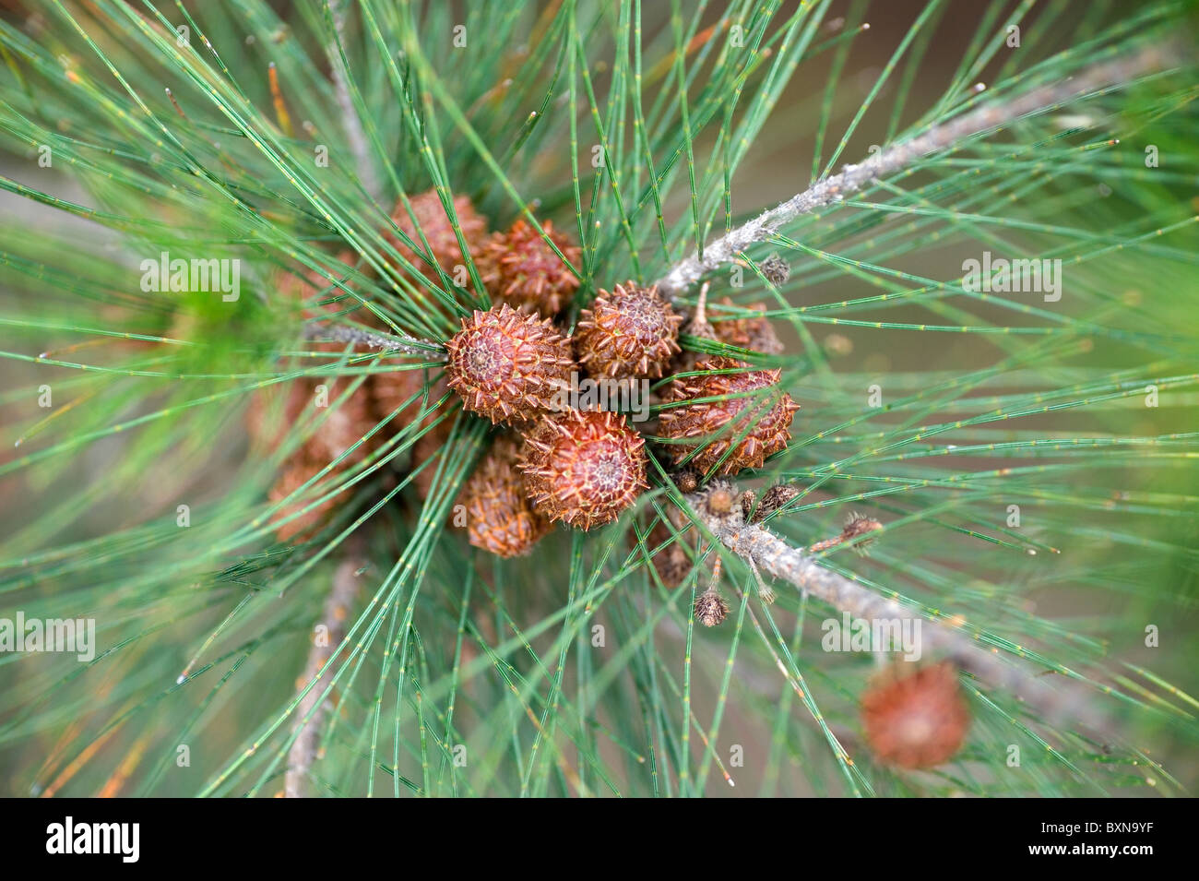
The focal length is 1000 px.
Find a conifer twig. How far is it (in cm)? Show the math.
Location: (909, 157)
Endpoints: (658, 283), (1161, 46)
Size in pixels = √((1161 - 658)² + (283 - 46)²) = 556 px
Physical size ≈ 8.6 cm
Distance = focal length × physical size / size in pixels = 1000 × 8.6 / 556 = 15.5 cm
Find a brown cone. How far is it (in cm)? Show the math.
Location: (727, 417)
Endpoints: (658, 421), (799, 408)
Size in pixels = √((799 - 658)² + (421 - 408)²) = 142 px
Physical size ≈ 2.3 cm
Distance = focal length × physical size / size in pixels = 1000 × 2.3 / 142 = 16.2 cm
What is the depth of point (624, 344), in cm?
16.1
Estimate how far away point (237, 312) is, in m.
0.144
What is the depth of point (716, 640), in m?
0.236
